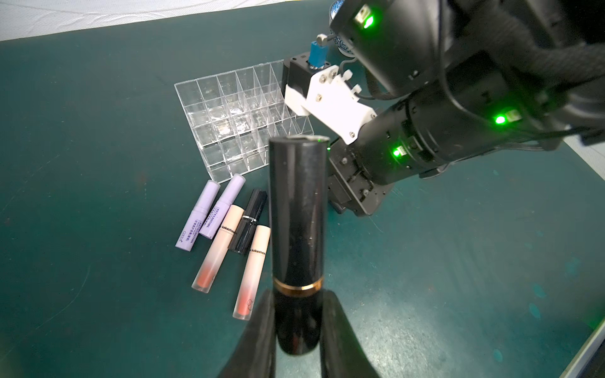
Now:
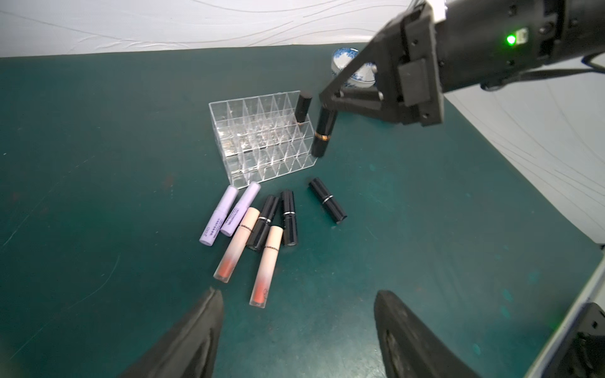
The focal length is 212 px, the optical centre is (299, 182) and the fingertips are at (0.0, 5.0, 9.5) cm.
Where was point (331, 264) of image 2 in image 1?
[328, 264]
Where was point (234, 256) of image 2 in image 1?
[214, 263]
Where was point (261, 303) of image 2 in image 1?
[245, 315]
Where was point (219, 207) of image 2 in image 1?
[197, 206]
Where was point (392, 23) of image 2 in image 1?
out of view
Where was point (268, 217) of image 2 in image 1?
[253, 215]
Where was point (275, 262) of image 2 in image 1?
[261, 268]
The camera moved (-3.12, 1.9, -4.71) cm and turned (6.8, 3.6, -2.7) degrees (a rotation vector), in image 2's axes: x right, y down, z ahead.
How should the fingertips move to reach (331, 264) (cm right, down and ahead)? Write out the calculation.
Match in image 1: (328, 264)
Lens distortion: small
Without the rotation = (328, 264) rotated by (-6.8, -3.6, 2.7) degrees = (311, 295)
Shift in y = 295 - 264 = 31 px
Pixels from centre = 295 - 182 = 113 px
Depth = (focal length * move down - pixels from centre * move ahead) / shift = (212 * 1.9 - 113 * (-4.71)) / 31 = (402.8 - (-532.23)) / 31 = 935.03 / 31 = 30.2 cm
Right of the camera ≈ 4.7 cm
Down from the camera ≈ 10.9 cm
Offset = (right, down, depth) - fingertips = (4.7, 10.9, 30.2) - (0.0, 5.0, 9.5) = (4.7, 5.9, 20.7) cm
Between the fingers? no
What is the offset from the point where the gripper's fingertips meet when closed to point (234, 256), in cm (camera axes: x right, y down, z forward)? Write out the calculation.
Match in image 1: (214, 263)
Lens distortion: small
Without the rotation = (214, 263) rotated by (-6.8, -3.6, 2.7) degrees = (188, 291)
Shift in x = 188 - 234 = -46 px
Pixels from centre = 188 - 299 = -111 px
Depth = (focal length * move right - pixels from centre * move ahead) / shift = (212 * (-3.12) - (-111) * (-4.71)) / (-46) = (-661.44 - 522.81) / (-46) = -1184.25 / (-46) = 25.7 cm
Right of the camera ≈ -7.9 cm
Down from the camera ≈ 8.3 cm
Offset = (right, down, depth) - fingertips = (-7.9, 8.3, 25.7) - (0.0, 5.0, 9.5) = (-7.9, 3.3, 16.2) cm
Between the fingers? no
